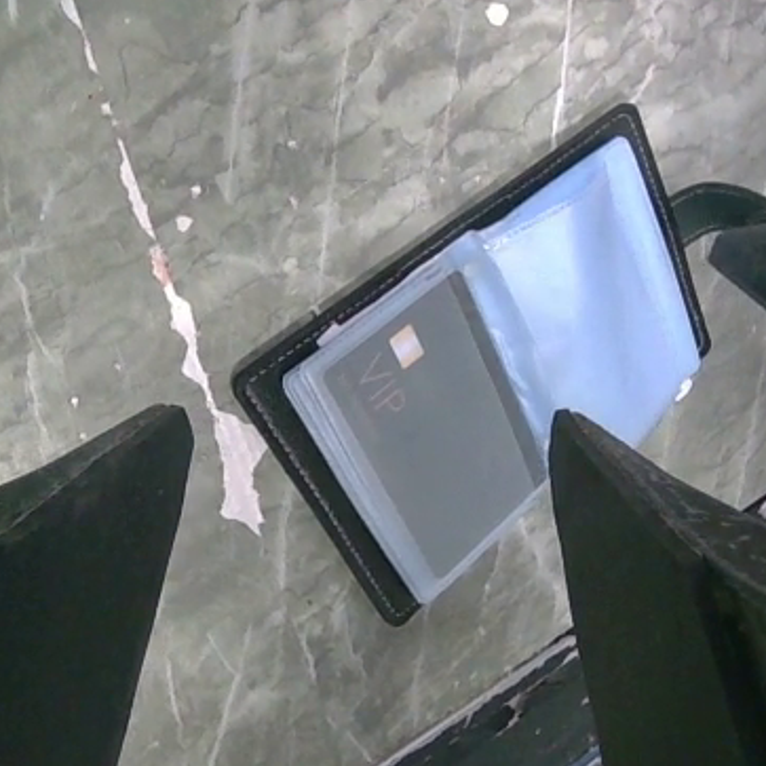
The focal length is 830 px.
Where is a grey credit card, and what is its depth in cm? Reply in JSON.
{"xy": [423, 391], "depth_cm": 24.5}
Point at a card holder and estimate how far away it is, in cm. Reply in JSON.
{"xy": [566, 269], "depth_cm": 26.3}
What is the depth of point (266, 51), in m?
0.212
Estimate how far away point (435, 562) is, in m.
0.261
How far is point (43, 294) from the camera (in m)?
0.198
